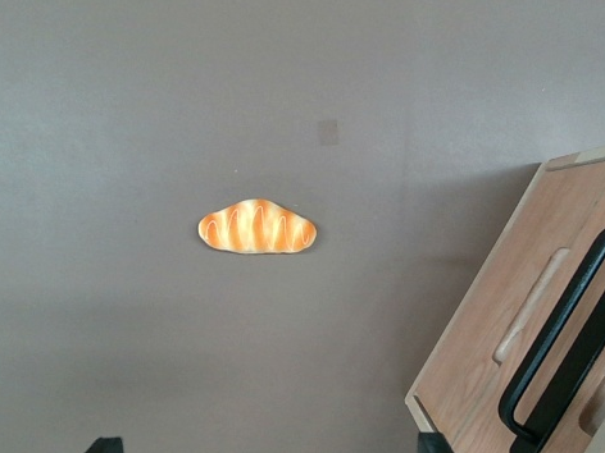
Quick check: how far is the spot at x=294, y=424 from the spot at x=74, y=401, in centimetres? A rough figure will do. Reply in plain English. The vector from the spot at x=294, y=424 to the spot at x=74, y=401 has a length of 27 centimetres.
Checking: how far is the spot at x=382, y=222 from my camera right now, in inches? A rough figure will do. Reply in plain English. From the viewpoint of this photo, the spot at x=382, y=222 is 24 inches away.
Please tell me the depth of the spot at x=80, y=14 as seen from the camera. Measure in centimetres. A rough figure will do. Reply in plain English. The estimated depth of the spot at x=80, y=14 from the camera is 59 centimetres.
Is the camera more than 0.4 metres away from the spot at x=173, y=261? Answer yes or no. Yes.
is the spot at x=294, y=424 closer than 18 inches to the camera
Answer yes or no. No.
